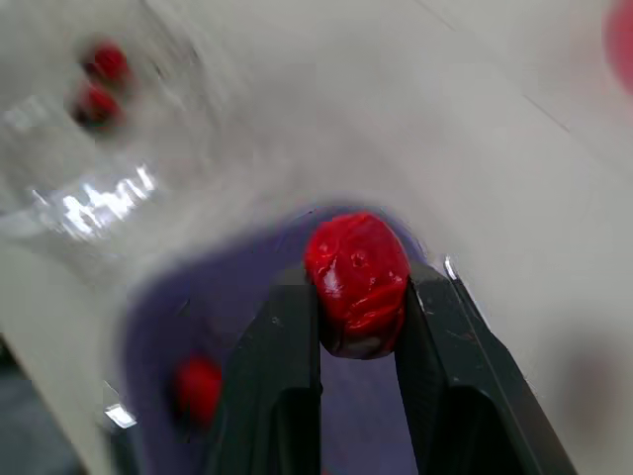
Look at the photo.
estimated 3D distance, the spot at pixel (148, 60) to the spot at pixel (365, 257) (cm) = 27
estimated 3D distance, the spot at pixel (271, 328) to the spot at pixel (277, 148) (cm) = 21
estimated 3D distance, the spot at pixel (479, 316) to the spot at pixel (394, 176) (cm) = 20
